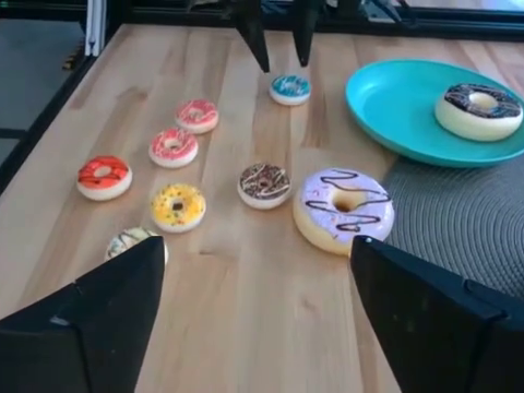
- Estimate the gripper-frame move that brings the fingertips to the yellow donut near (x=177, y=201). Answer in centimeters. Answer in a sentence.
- It's 5.9 cm left, 6.0 cm down and 19.5 cm forward in the gripper's frame.
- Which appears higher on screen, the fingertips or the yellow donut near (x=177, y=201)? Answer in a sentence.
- The yellow donut near (x=177, y=201) is higher in the photo.
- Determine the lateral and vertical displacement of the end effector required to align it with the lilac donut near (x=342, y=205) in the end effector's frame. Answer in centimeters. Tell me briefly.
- Move 8.4 cm right and 6.3 cm down.
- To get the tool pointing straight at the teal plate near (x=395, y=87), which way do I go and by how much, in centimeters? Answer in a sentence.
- Aligning the claw with the teal plate near (x=395, y=87) in the tool frame takes 19.6 cm right and 2.4 cm up.
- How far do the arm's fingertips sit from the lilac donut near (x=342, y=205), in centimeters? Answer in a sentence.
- Measured from the fingertips, the lilac donut near (x=342, y=205) is 21.9 cm away.
